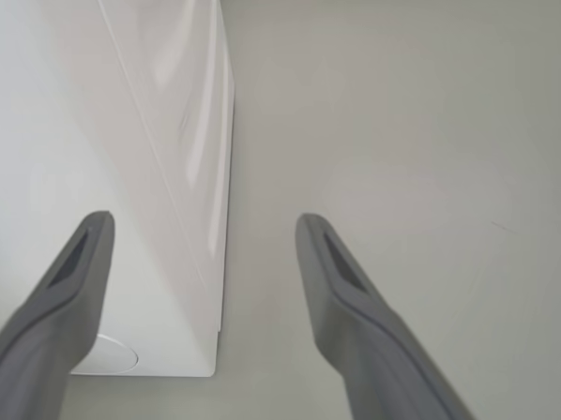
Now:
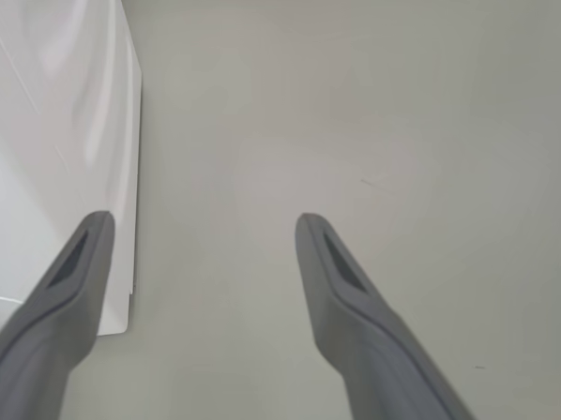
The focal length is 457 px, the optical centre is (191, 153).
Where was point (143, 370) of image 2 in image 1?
out of view
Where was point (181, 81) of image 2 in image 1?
[275, 95]
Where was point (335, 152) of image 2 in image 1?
[458, 186]
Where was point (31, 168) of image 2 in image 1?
[141, 196]
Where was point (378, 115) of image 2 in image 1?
[510, 147]
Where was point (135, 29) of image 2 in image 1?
[226, 38]
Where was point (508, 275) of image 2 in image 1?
out of view
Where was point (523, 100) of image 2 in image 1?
out of view
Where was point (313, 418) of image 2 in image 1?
out of view
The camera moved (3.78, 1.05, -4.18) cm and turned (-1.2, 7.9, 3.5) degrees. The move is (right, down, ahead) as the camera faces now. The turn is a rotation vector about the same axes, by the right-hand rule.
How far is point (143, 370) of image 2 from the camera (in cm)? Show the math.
In image 1: out of view, so can't triangulate
Estimated depth ≈ 40.4 cm
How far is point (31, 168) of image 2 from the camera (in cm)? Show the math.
In image 1: (141, 196)
Lens distortion: small
Without the rotation = (141, 196) rotated by (1.2, -7.9, -3.5) degrees = (79, 192)
Parallax in x = 79 - 31 = 48 px
Pixels from centre = 79 - 191 = -112 px
Depth = (focal length × move right - pixels from centre × move ahead) / parallax = (457 × 3.78 - (-112) × (-4.18)) / 48 = (1727.46 - 468.16) / 48 = 1259.3 / 48 = 26.2 cm
